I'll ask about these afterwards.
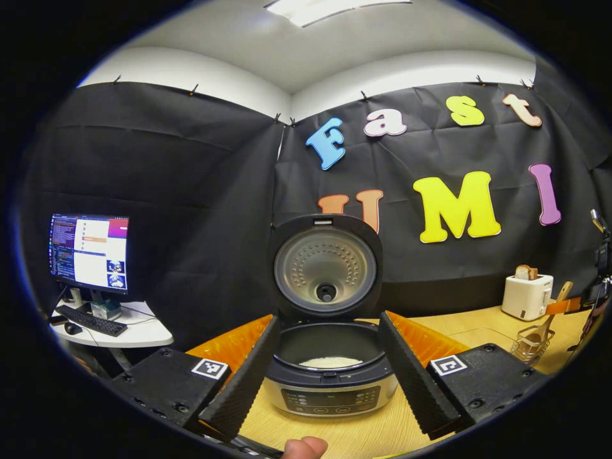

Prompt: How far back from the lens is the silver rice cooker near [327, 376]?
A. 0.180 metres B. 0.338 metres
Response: A. 0.180 metres

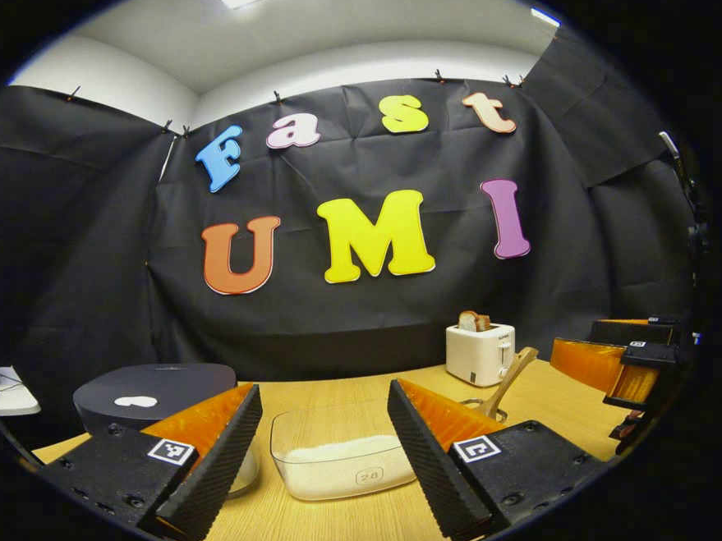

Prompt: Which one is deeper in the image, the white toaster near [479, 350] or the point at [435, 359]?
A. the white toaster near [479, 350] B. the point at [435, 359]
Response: B. the point at [435, 359]

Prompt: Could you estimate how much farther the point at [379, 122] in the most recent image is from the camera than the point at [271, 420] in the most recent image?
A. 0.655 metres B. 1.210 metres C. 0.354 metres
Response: C. 0.354 metres

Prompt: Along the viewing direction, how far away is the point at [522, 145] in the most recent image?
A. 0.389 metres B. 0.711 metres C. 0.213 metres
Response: B. 0.711 metres

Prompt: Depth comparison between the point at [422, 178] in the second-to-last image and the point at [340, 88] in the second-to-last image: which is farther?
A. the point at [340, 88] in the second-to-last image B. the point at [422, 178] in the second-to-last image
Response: A. the point at [340, 88] in the second-to-last image

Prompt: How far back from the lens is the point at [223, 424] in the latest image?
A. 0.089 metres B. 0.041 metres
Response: A. 0.089 metres

